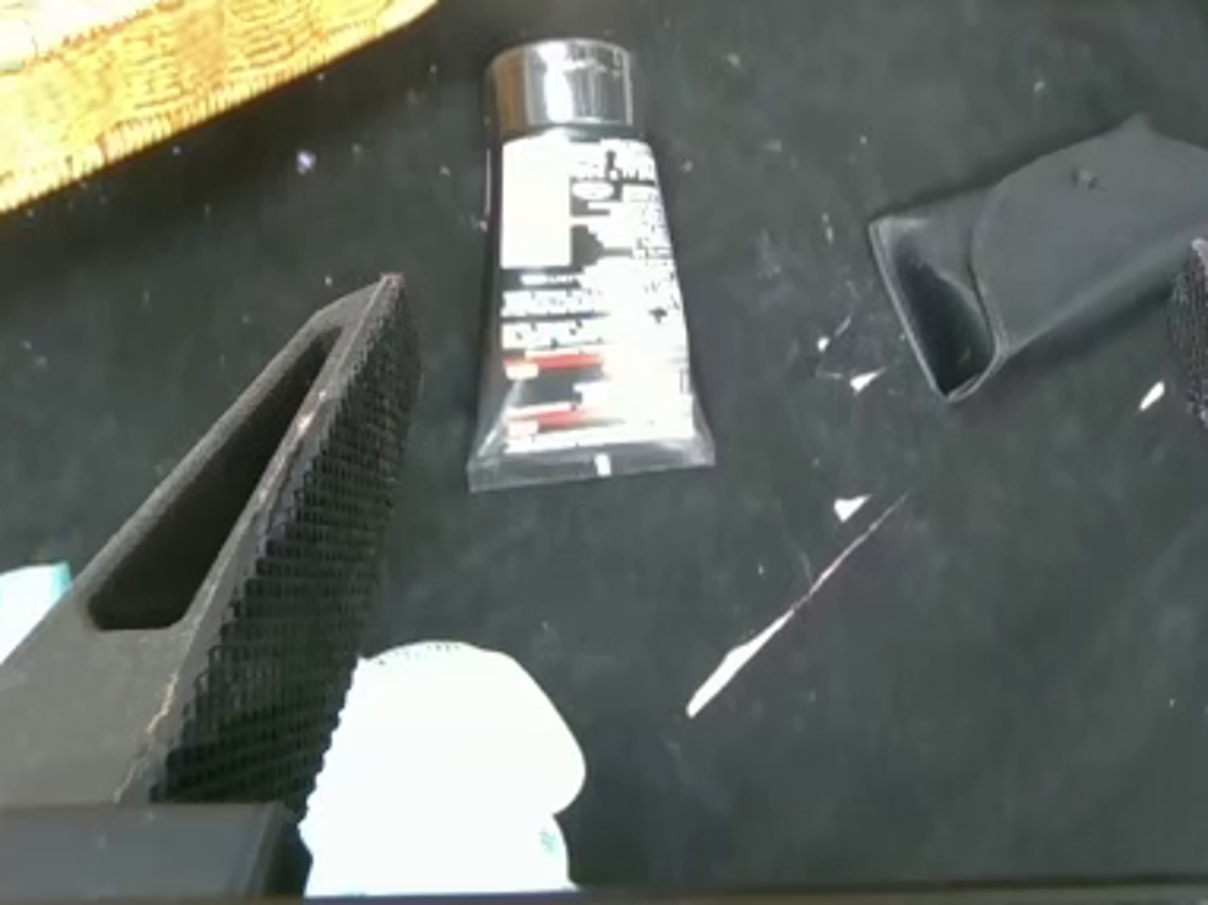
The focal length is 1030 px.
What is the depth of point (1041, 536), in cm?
35.6
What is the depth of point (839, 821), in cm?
29.6
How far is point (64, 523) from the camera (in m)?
0.254
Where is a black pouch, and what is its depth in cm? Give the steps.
Position in the image: (1035, 254)
Edges: (1039, 160), (1117, 315)
Apparent size = sqrt((1117 - 1039)**2 + (315 - 160)**2) = 174 px
True size ~ 6.5 cm
Depth = focal length * true size / apparent size = 1030 * 6.5 / 174 = 38.5 cm
